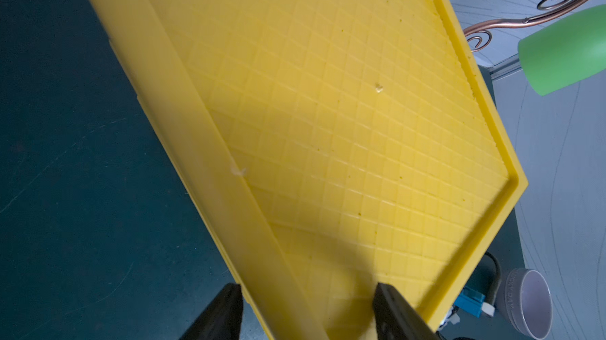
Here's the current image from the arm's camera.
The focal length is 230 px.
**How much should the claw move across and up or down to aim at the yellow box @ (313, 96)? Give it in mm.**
1 mm to the right, 70 mm up

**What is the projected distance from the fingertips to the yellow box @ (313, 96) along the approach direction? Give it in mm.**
~40 mm

